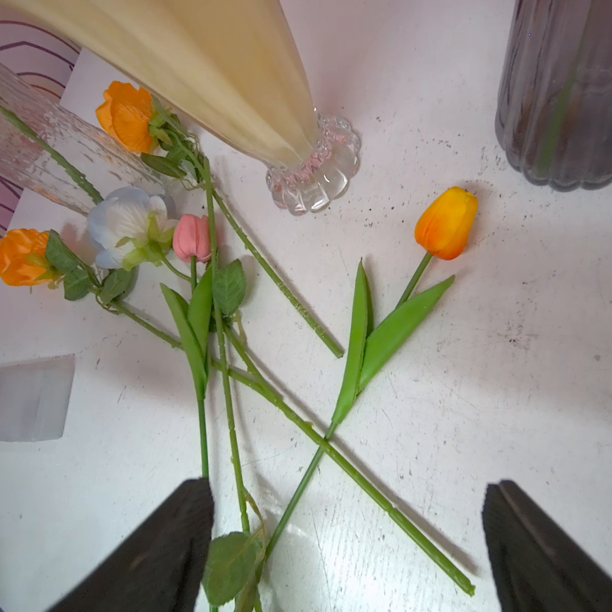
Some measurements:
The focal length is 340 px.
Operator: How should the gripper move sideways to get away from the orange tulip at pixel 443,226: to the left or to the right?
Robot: Left
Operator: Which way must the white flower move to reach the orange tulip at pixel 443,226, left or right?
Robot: Right
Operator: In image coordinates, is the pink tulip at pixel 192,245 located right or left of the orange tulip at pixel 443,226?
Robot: Left
